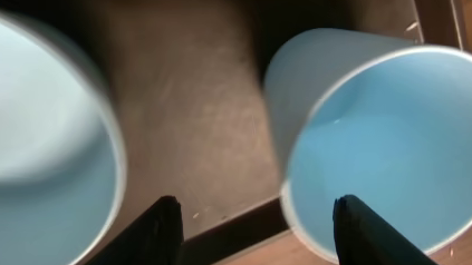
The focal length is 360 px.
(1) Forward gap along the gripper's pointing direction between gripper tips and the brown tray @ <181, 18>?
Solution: 90 mm.
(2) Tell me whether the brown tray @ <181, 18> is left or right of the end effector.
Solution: Left.
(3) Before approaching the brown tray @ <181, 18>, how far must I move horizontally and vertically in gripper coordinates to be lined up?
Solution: 33 mm left, then 28 mm up.
